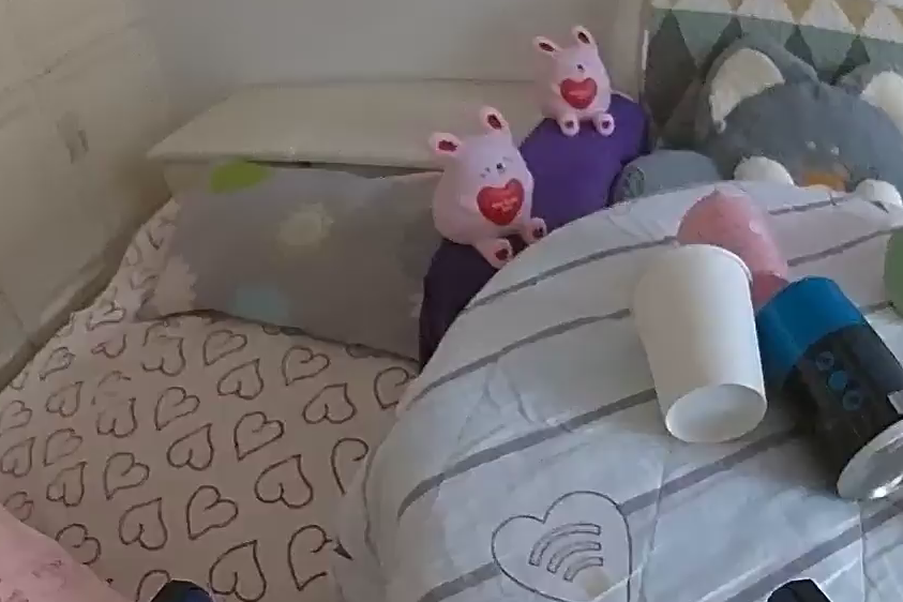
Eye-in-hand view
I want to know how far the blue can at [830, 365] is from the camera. 292 millimetres
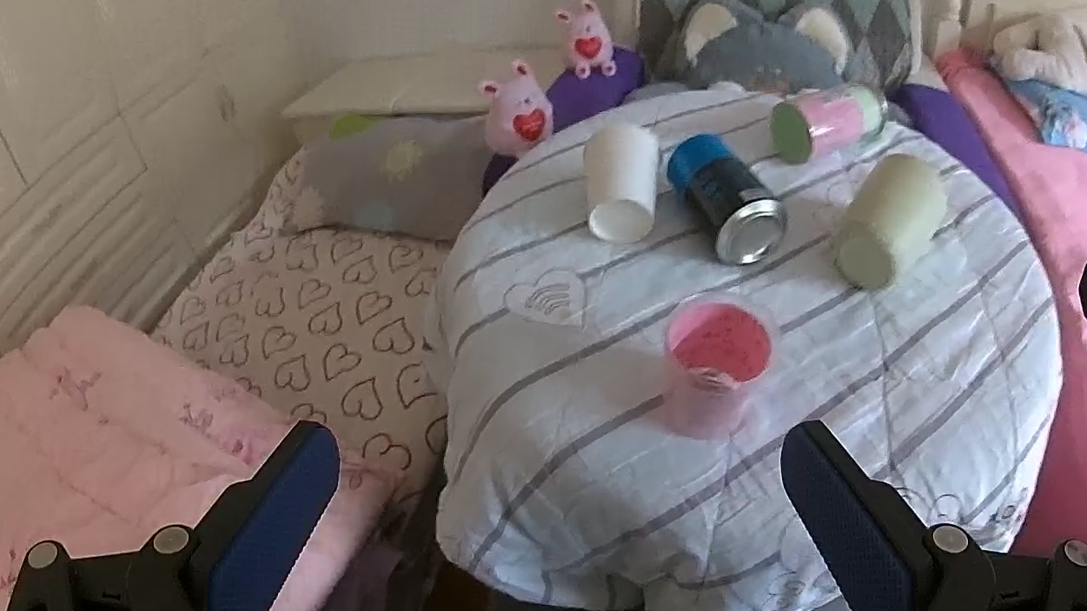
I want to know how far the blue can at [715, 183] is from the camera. 404 millimetres
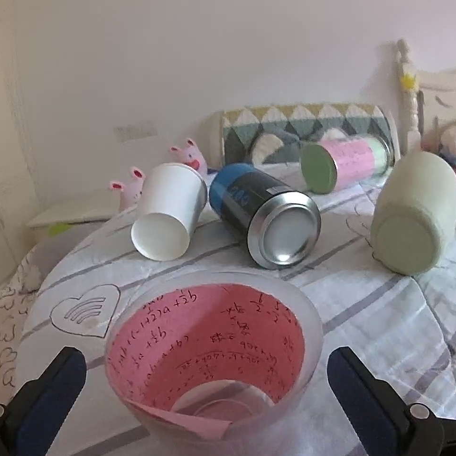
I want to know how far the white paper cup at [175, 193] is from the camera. 258 millimetres
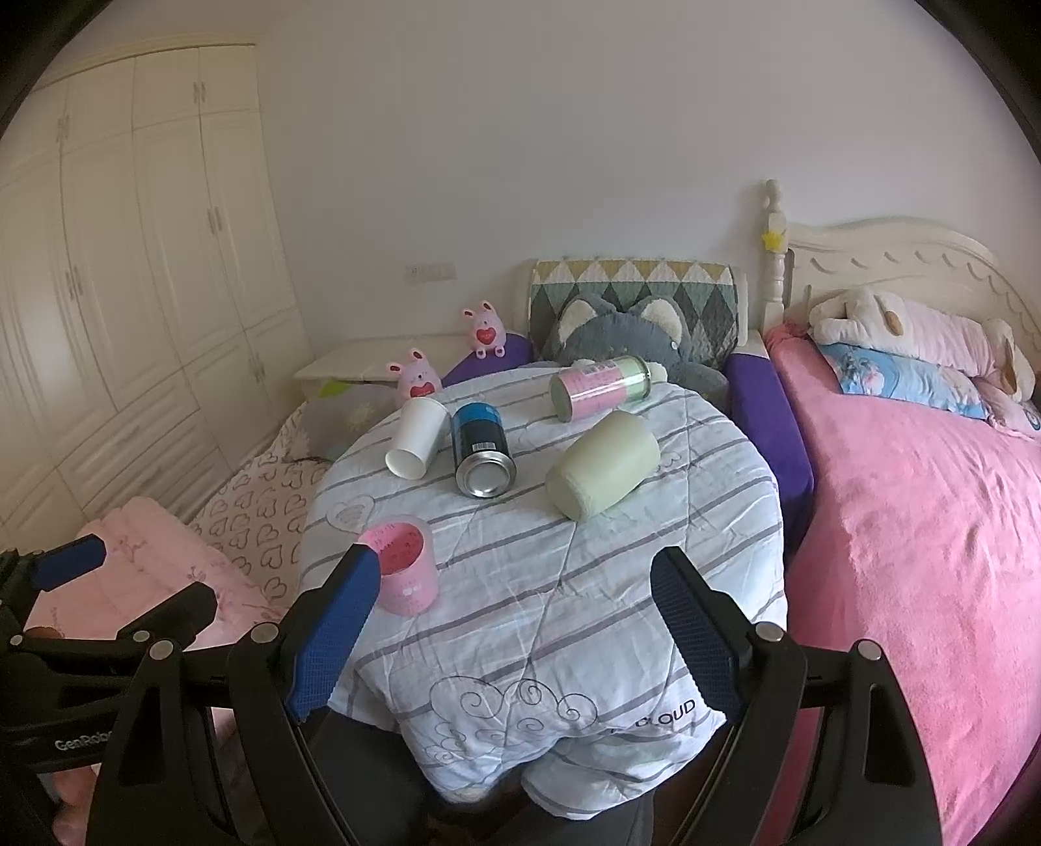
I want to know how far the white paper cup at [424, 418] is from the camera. 482 millimetres
